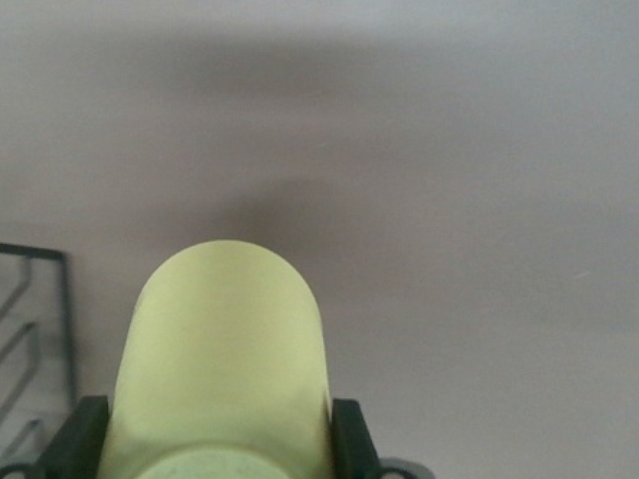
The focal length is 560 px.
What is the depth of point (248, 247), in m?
0.20
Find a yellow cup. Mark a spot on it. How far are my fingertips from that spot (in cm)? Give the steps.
Where the fingertips would meet: at (223, 424), depth: about 16.4 cm
Yellow cup: at (217, 478), depth: about 12.1 cm
Ahead = object depth - fingertip depth = 12.1 - 16.4 = -4.3 cm
Right of the fingertips: about 0.1 cm
Down from the fingertips: about -0.4 cm
Distance = sqrt(ahead^2 + right^2 + down^2) = sqrt((-4.3)^2 + 0.1^2 + (-0.4)^2) = 4.3 cm
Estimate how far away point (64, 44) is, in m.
0.33
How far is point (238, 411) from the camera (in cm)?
12.6
